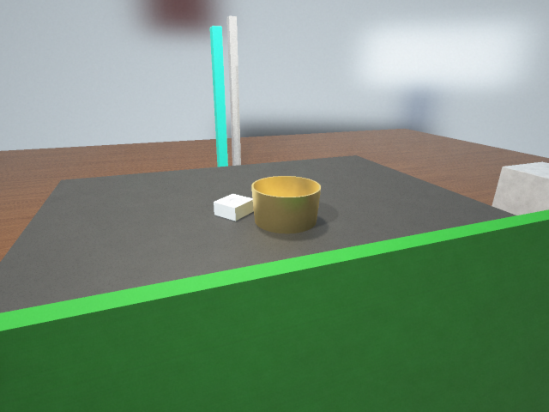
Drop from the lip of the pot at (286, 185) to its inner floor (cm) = 8
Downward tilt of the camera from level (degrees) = 21
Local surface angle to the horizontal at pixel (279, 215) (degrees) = 86
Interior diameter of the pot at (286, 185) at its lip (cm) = 15
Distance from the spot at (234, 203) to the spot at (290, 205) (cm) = 16
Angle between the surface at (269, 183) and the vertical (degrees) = 3
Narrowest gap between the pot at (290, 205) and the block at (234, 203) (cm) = 2
